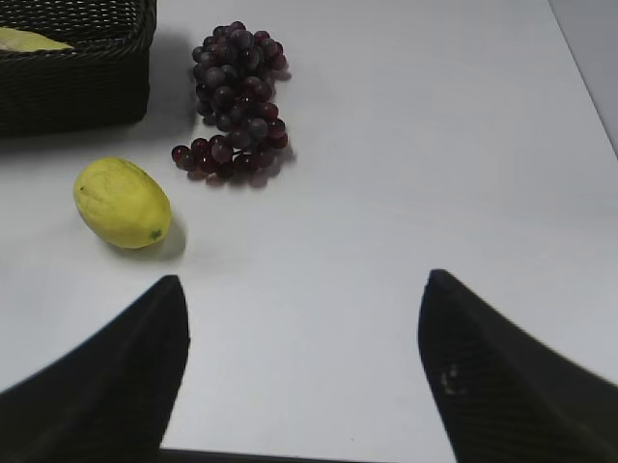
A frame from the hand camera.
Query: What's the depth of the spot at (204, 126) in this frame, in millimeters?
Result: 495 mm
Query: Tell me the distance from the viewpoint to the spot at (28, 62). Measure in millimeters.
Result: 394 mm
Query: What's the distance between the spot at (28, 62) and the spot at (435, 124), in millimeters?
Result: 382 mm
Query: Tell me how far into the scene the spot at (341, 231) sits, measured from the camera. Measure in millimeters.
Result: 420 mm
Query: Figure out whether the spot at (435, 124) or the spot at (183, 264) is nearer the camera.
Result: the spot at (183, 264)
